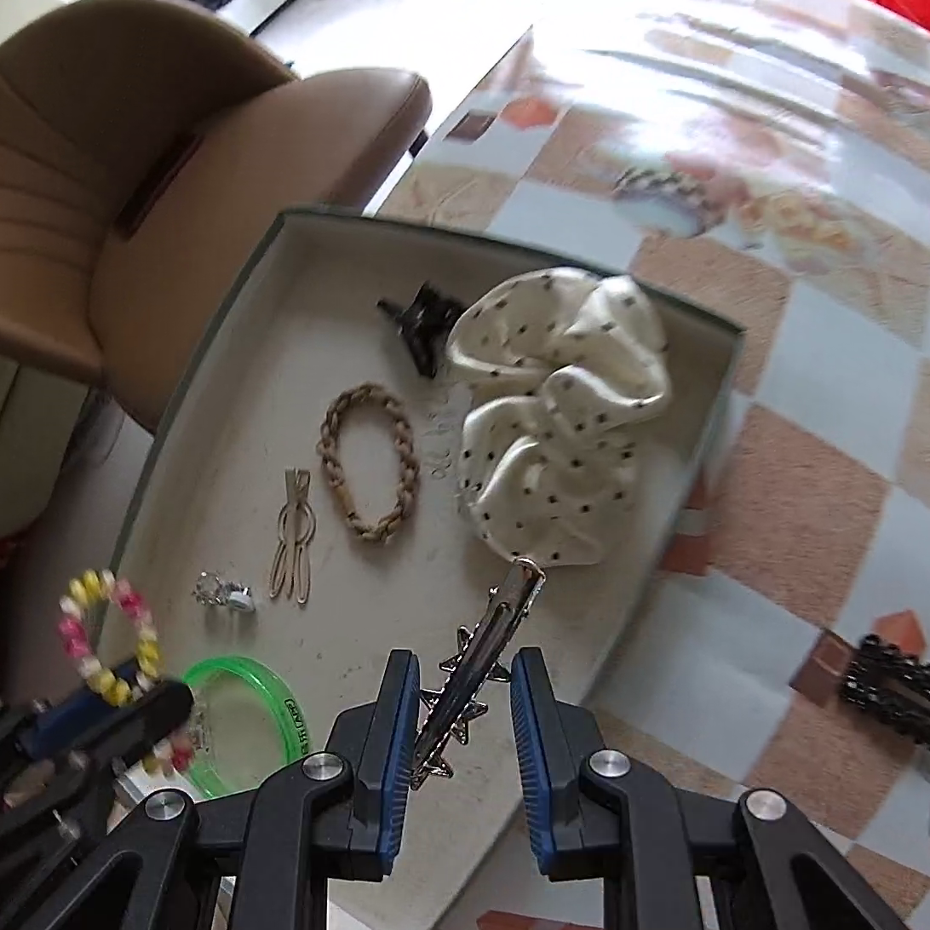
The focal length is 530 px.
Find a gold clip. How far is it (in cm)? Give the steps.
Pixel: (293, 540)
Endpoints: (288, 600), (301, 469)
Span in pixels = sqrt((301 - 288)^2 + (600 - 469)^2) = 132 px
Actual span: about 5.6 cm
Distance from the camera = focal length * actual span / span in pixels = 530 * 5.6 / 132 = 22.5 cm
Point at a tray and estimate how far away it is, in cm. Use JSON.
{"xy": [204, 355], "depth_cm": 21.2}
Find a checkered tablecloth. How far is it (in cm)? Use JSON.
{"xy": [902, 466], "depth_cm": 14.9}
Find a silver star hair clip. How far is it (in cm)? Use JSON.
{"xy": [479, 646], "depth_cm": 12.4}
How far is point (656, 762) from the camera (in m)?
0.17
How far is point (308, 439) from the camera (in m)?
0.22
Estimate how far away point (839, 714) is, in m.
0.15
